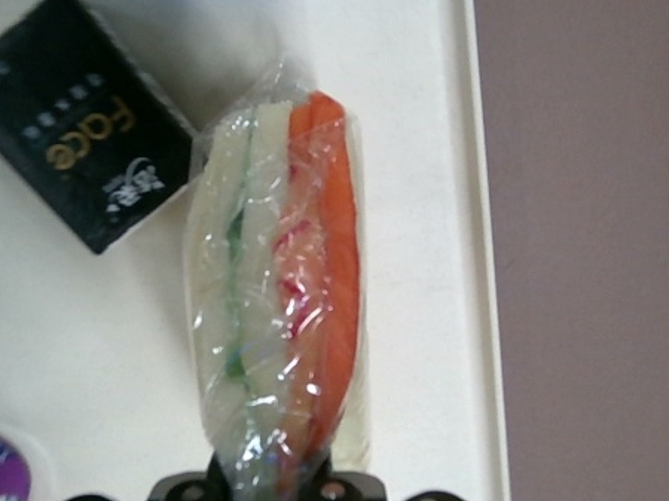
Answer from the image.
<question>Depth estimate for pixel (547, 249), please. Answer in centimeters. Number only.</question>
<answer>25.0</answer>
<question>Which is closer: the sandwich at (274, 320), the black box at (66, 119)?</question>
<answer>sandwich</answer>
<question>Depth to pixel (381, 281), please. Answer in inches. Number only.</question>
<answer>9.5</answer>
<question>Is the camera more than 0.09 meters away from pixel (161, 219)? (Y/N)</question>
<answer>Y</answer>
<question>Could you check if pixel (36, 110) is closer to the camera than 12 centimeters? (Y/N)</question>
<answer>N</answer>
